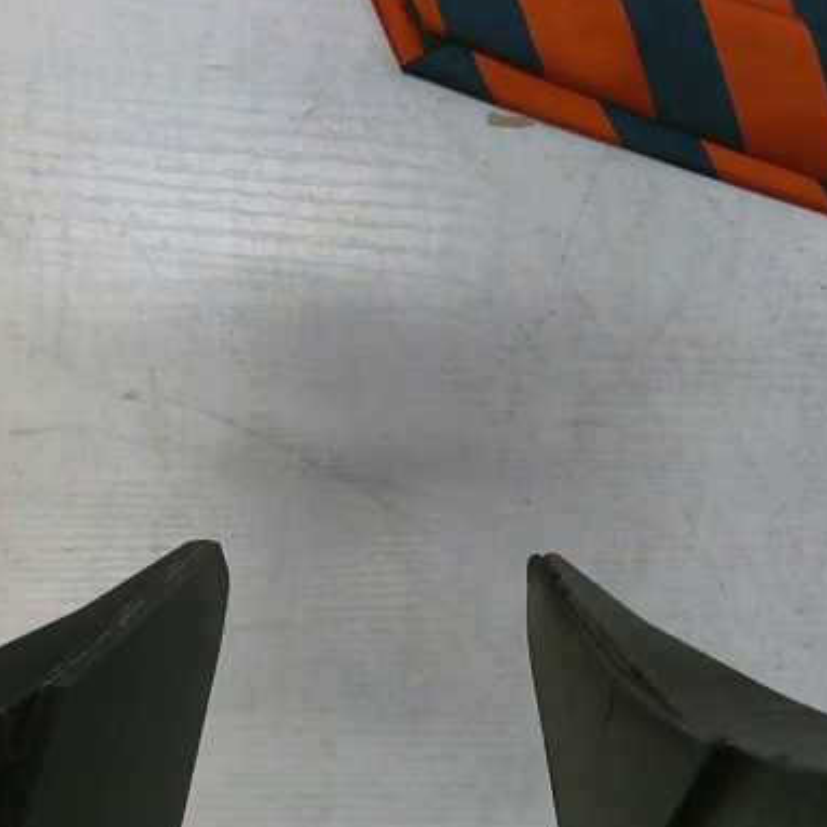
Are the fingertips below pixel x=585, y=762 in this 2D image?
No.
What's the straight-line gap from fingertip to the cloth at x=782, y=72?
Approximately 17.4 centimeters.
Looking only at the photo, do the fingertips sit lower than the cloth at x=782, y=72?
Yes.
